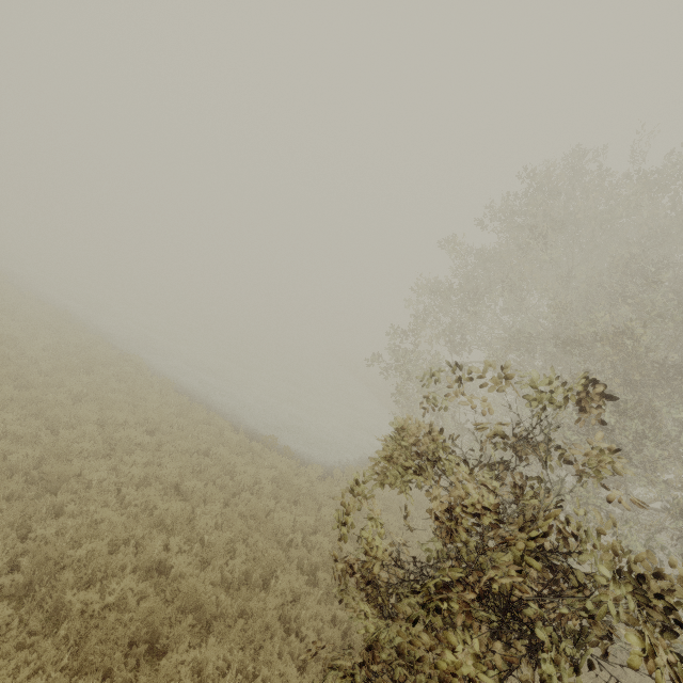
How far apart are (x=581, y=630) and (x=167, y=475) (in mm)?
9074

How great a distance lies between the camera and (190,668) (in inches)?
200

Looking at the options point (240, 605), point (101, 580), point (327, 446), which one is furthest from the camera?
point (327, 446)

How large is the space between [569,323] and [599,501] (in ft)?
18.6

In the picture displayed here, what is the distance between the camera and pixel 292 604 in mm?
7109

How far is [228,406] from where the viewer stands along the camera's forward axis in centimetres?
1653

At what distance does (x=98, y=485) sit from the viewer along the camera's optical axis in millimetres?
7699

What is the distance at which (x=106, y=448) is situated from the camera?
9.41 meters

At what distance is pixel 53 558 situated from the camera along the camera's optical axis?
17.6ft

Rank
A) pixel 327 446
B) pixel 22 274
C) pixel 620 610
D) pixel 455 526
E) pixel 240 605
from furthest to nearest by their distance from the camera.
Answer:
pixel 22 274
pixel 327 446
pixel 240 605
pixel 455 526
pixel 620 610

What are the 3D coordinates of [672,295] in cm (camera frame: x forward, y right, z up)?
(1004, 974, 136)

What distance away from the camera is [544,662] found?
2.24 metres

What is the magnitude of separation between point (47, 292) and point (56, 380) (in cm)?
1559

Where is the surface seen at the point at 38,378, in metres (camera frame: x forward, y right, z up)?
(10.79, -9.56, -1.16)

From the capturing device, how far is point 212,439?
11641 mm

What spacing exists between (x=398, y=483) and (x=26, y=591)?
20.0 feet

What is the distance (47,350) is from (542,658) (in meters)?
17.3

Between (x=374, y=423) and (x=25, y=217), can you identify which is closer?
(x=374, y=423)

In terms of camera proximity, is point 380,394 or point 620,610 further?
point 380,394

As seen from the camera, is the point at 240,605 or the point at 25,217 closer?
the point at 240,605

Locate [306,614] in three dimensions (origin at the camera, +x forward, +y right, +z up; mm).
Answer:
(6559, -666, -5237)
